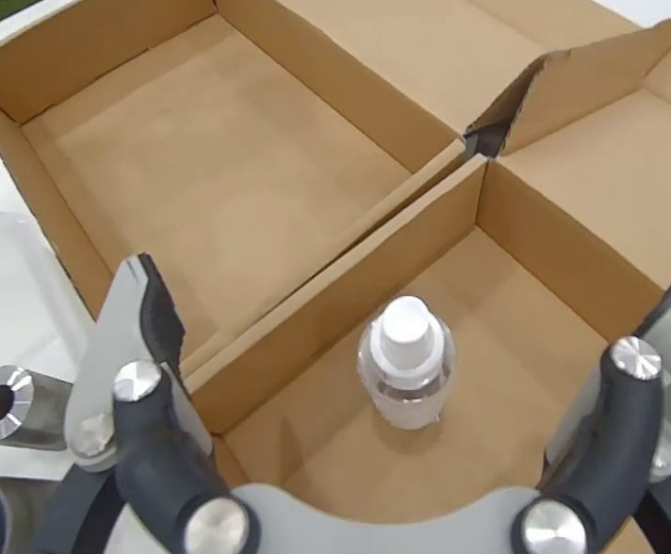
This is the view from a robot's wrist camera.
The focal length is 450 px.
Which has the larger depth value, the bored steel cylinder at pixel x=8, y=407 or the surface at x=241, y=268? surface at x=241, y=268
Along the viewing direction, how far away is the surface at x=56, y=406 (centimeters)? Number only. 26.2
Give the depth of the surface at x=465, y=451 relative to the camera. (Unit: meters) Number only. 0.242
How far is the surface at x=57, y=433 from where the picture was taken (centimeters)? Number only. 26.7
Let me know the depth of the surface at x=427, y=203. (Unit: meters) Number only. 0.230
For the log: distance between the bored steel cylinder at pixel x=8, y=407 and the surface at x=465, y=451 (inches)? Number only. 9.2
